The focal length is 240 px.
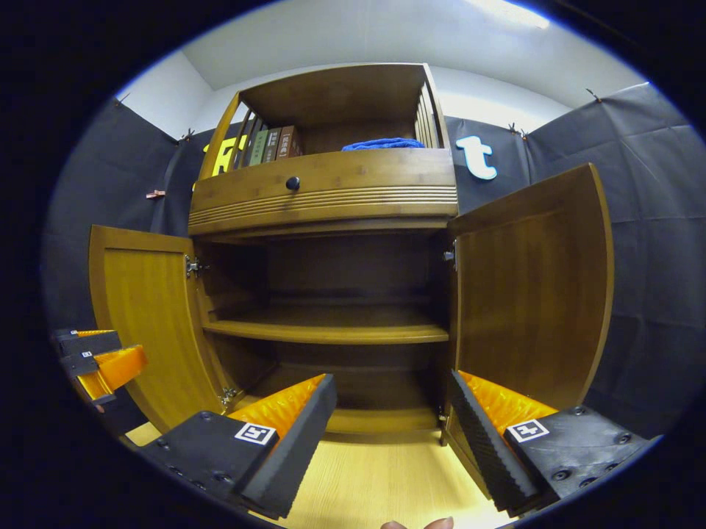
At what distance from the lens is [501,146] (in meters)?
1.00

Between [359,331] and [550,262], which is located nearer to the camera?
[550,262]

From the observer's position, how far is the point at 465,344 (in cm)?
33.1

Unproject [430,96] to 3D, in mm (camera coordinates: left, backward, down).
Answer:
(-169, -424, -482)

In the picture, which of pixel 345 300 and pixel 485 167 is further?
pixel 485 167

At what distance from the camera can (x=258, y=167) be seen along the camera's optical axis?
430mm

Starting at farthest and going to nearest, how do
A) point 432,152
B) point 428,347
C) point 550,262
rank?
point 428,347
point 432,152
point 550,262

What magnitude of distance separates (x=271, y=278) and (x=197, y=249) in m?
0.34

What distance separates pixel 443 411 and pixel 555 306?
0.44 meters

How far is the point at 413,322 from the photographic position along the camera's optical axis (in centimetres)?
48.8

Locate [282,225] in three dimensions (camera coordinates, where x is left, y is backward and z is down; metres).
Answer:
(0.132, -0.419, -0.080)

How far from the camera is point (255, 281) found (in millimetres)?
716

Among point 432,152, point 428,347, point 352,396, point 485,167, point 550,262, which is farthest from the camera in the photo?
point 485,167

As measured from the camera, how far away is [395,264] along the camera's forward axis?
0.71m

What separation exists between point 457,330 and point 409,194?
279 mm

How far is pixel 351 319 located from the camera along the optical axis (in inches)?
21.27

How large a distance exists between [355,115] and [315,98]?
0.623 feet

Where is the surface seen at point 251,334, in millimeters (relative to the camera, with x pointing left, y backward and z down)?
(216, -443, 162)

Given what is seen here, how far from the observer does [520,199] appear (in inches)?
7.12

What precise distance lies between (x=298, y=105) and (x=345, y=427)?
3.754ft

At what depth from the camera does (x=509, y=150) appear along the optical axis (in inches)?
39.22

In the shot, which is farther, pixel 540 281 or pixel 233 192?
pixel 233 192

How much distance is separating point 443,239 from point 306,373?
0.67 meters
